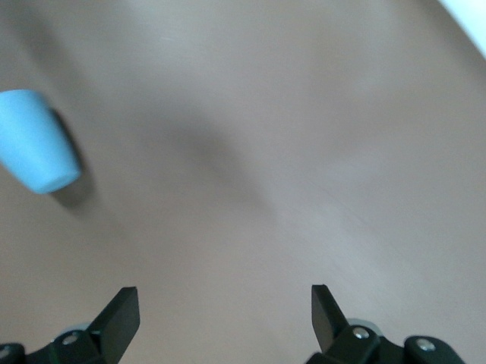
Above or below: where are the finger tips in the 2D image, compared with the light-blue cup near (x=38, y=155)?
below
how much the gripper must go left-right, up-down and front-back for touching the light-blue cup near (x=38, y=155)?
22.0 centimeters to the left, then 7.2 centimeters up, then 17.5 centimeters forward
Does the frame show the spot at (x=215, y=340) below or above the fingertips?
below
